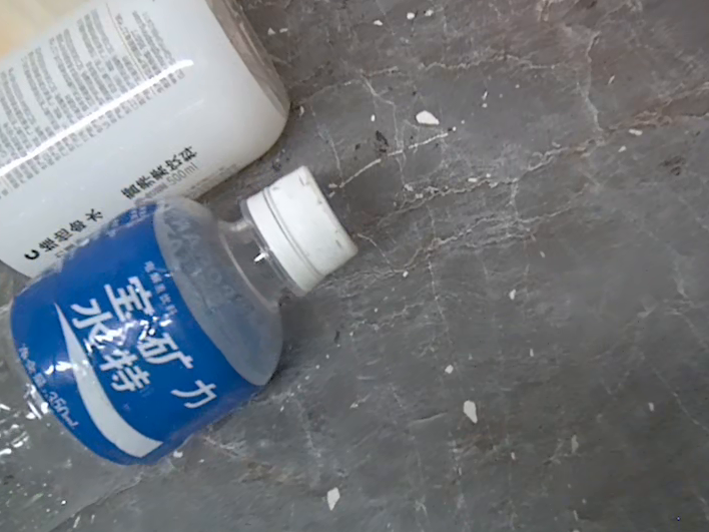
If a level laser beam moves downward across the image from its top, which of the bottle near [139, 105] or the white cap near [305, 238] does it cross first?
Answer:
The bottle
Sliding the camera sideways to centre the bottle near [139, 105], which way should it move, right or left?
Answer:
Left
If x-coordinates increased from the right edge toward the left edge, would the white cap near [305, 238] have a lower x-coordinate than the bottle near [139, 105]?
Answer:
Yes
